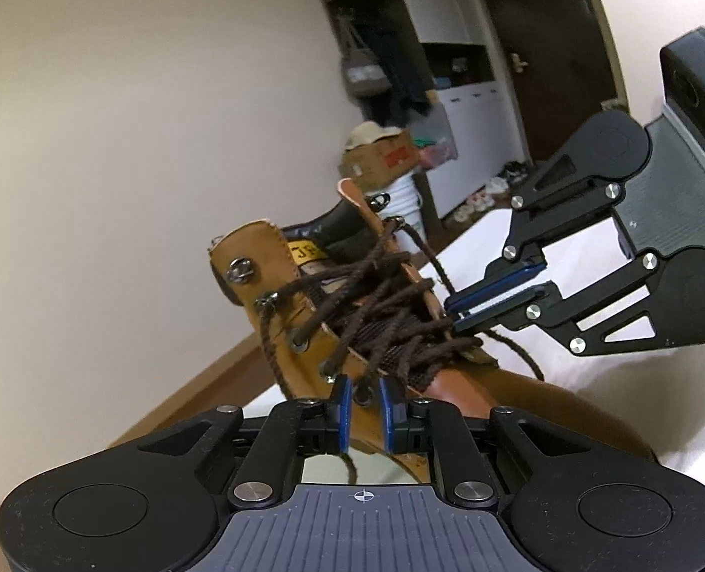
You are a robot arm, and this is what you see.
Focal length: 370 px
Depth to the boot at [312, 323], please. In metres, please.
0.17 m.
Which is nearest the camera out of the spot at pixel [274, 298] and the spot at pixel [304, 67]?
The spot at pixel [274, 298].
If you measured from the camera, would the spot at pixel [406, 49] or the spot at pixel [236, 127] be closer?
The spot at pixel [236, 127].
Tell me how far into the scene the spot at pixel [609, 50] sits, measured from the camera. In metres, please.
2.00 m.
Is the spot at pixel [156, 15] located more distant from the camera compared to the spot at pixel [341, 64]? Answer yes or no.
No.
dist the boot at [312, 323] to the spot at pixel [406, 49]? In metres, please.
2.46 m.
How long would a straight line from the spot at pixel [341, 64] to the spot at pixel [609, 50] be? In metres, please.
2.16 m.
